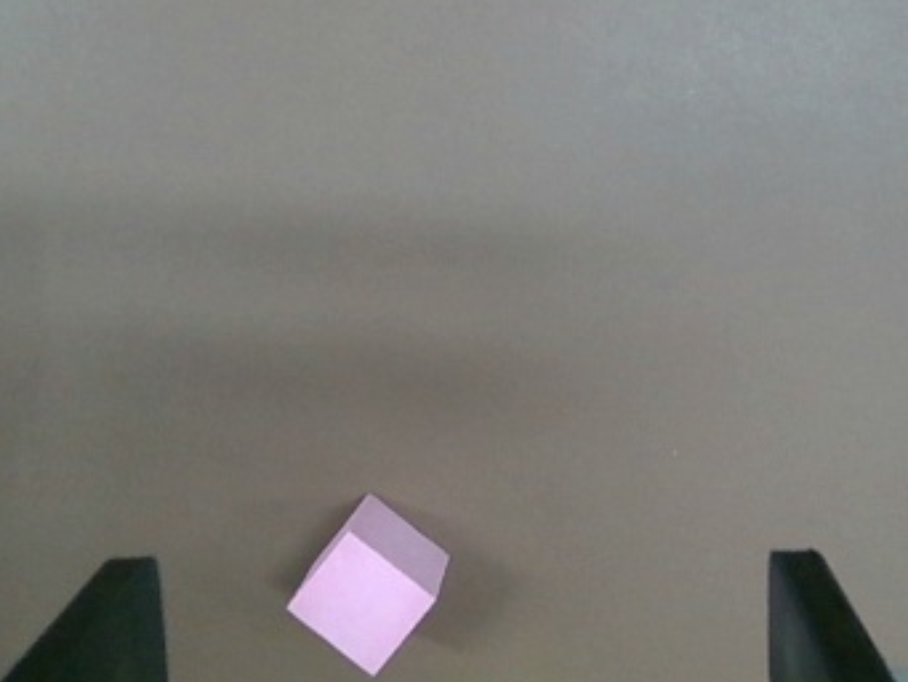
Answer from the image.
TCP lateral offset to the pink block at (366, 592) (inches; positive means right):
-3.2
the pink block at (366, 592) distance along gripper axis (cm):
38.5
